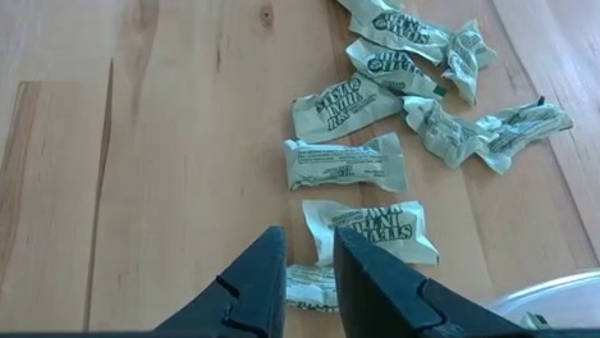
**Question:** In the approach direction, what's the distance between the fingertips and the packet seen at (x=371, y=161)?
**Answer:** 0.087 metres

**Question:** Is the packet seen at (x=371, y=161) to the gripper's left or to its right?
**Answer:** right

